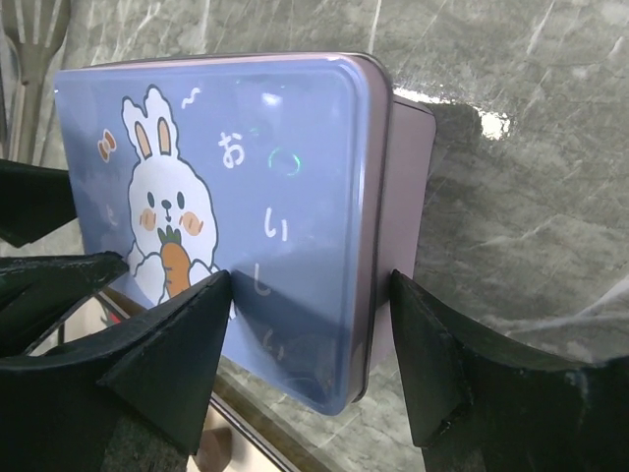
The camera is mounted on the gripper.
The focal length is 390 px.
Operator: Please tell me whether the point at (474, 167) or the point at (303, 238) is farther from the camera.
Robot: the point at (474, 167)
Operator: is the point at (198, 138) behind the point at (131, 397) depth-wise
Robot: yes
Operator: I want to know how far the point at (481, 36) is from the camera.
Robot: 14.5 cm
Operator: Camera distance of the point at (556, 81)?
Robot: 13.4 cm
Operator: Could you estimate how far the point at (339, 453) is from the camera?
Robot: 21.4 cm
